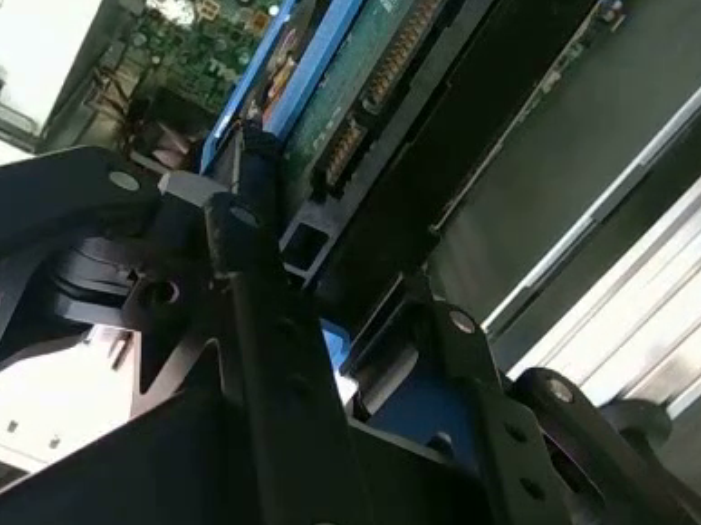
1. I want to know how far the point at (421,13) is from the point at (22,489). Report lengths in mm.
93
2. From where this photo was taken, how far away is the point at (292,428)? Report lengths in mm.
75
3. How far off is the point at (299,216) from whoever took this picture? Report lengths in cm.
13.0
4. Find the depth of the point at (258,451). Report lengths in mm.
71
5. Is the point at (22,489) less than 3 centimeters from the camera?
no
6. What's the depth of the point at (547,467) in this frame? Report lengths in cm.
9.4
